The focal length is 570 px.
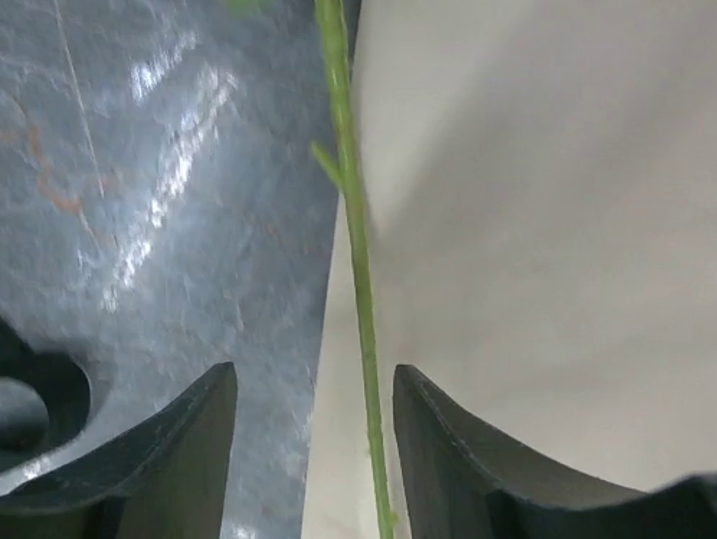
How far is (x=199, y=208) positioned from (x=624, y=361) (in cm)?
14.6

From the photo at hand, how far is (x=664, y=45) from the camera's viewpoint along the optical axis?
0.160m

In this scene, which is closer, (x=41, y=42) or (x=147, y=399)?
(x=41, y=42)

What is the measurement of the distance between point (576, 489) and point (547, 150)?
0.395 feet

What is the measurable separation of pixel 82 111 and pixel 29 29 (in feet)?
0.092

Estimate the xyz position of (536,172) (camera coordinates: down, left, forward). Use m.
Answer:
(-0.028, -0.052, 0.171)

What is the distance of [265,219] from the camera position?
7.11 inches

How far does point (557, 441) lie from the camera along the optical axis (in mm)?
193

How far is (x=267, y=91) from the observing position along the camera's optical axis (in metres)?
0.171

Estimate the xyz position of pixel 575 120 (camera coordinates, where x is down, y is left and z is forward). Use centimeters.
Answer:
(-4.2, -6.1, 16.6)

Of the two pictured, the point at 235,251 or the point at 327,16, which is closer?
the point at 327,16

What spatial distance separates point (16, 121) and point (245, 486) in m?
0.149

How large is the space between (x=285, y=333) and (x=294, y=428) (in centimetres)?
3.6

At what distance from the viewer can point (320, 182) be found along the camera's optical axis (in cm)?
17.7

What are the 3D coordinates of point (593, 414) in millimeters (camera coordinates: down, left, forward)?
(48, -78, 190)

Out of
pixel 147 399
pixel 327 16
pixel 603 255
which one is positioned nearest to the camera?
pixel 327 16

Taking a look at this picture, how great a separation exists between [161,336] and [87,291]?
0.099 feet

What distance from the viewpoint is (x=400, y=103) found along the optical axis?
0.548ft

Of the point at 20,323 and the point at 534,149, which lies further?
the point at 20,323

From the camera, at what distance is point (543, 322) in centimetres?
18.3

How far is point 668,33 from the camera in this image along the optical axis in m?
0.159

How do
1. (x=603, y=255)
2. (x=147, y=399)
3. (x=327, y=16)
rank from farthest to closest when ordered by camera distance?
(x=147, y=399) > (x=603, y=255) > (x=327, y=16)

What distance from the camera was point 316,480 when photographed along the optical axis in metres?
0.202
